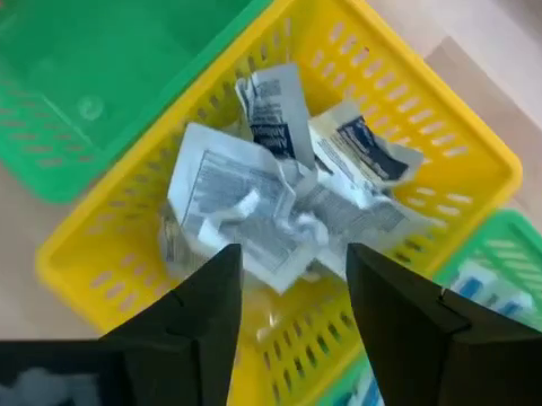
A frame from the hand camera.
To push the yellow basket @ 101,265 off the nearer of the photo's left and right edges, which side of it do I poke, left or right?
Right
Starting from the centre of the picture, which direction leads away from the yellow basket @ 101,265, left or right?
Right
